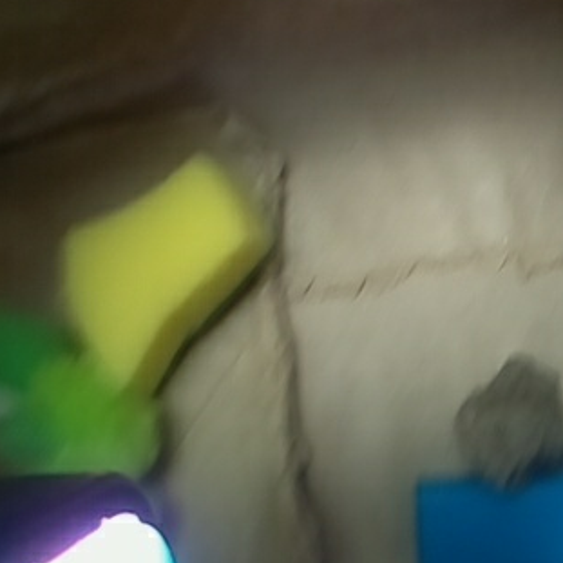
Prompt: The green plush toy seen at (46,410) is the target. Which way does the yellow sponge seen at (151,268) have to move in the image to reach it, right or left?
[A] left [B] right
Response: A

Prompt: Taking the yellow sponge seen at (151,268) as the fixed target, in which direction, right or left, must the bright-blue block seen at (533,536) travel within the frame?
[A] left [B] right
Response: A

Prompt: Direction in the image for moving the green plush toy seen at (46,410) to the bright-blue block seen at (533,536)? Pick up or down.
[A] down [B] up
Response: A

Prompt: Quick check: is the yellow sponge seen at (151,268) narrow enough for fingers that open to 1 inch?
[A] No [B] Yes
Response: A

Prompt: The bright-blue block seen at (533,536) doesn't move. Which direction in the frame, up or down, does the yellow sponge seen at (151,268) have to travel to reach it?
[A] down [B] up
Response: A

